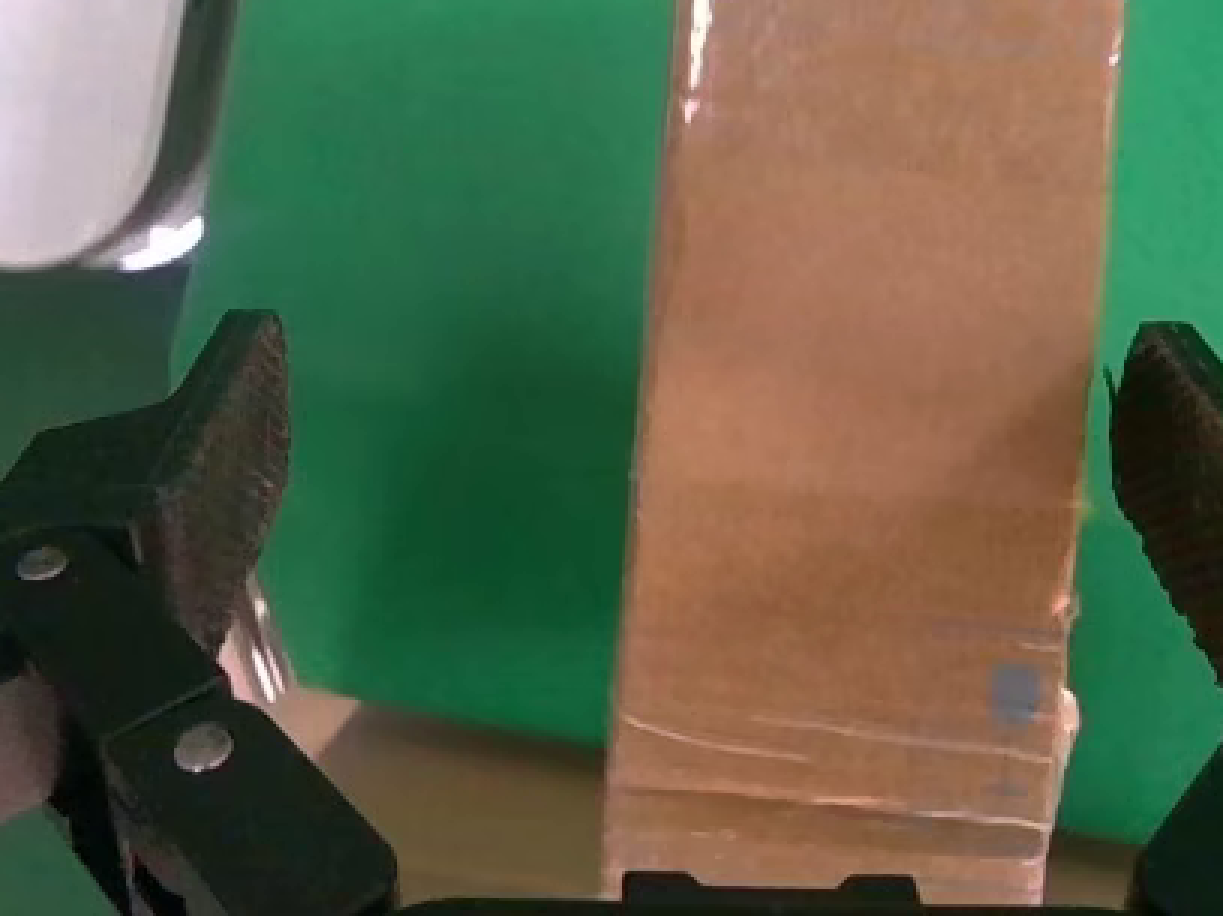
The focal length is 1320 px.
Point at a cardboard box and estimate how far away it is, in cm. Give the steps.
Position in the image: (845, 716)
Edges: (663, 210), (1100, 247)
Apparent size = √((1100 - 663)² + (247 - 210)²) = 439 px
Actual size ≈ 4.4 cm
Depth = focal length × actual size / apparent size = 1320 × 4.4 / 439 = 13.2 cm
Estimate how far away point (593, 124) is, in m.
0.406
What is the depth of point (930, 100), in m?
0.132
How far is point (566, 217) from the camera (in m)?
0.407
